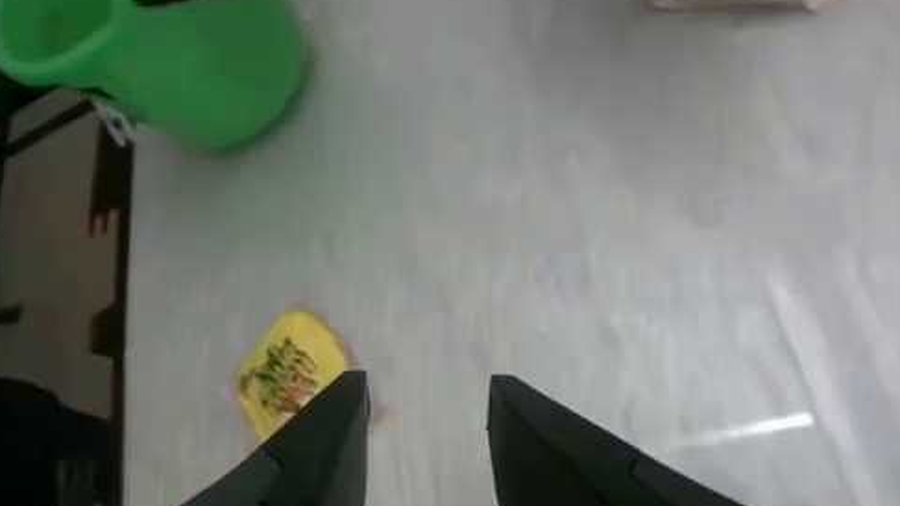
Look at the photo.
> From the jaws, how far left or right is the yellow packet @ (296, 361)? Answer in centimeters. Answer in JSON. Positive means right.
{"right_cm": -5.3}
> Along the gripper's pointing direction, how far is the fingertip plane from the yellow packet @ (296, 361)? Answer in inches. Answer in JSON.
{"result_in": 7.5}
